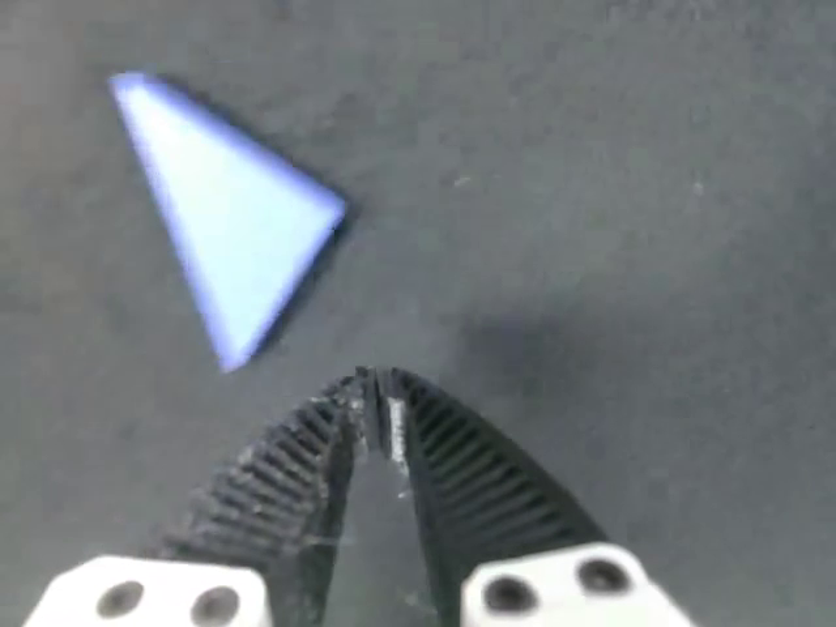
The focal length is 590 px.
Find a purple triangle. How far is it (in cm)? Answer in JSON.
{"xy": [230, 216], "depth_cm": 12.5}
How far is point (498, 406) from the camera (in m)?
0.156
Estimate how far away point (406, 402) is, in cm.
11.5
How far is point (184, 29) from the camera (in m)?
0.118
